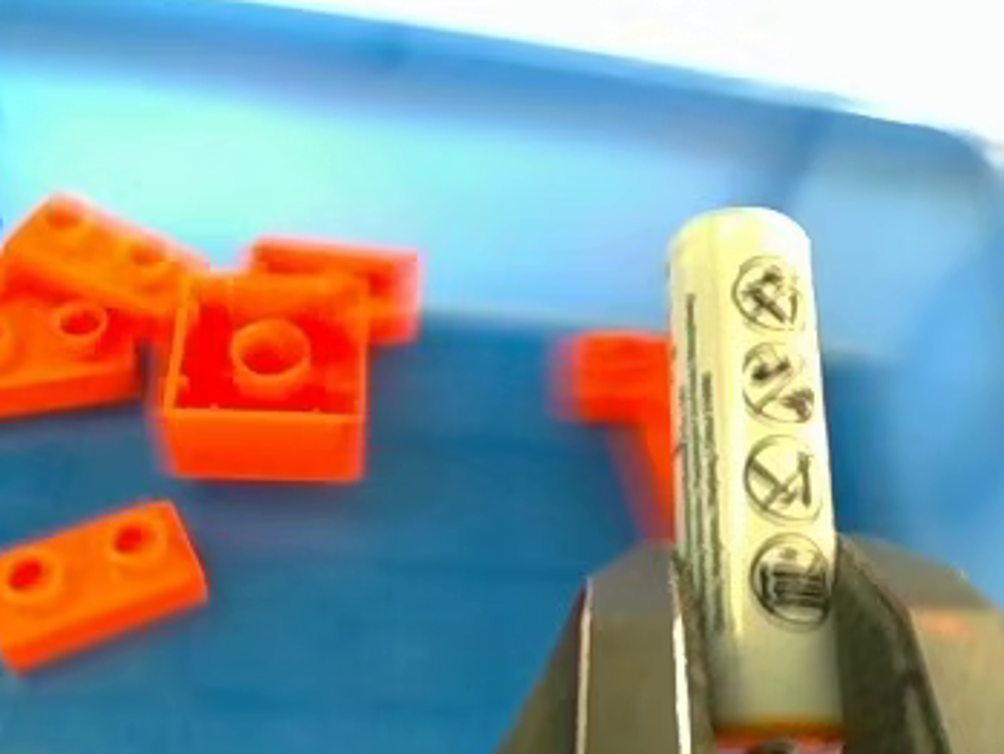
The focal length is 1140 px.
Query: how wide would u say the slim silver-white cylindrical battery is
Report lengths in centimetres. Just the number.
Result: 1.3
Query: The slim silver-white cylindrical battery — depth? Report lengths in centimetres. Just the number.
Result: 9.7
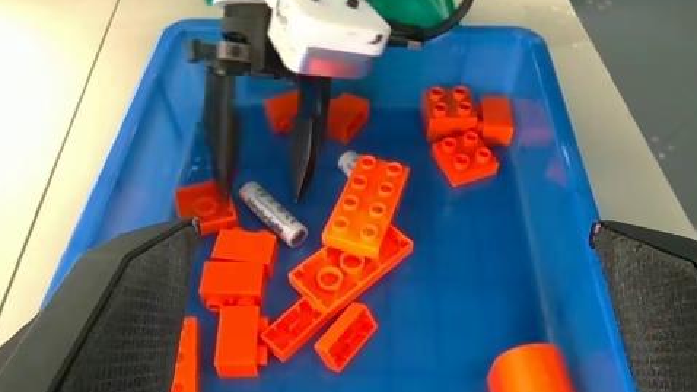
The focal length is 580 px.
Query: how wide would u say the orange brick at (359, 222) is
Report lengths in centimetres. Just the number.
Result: 2.8
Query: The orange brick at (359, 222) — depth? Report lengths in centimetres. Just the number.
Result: 29.3
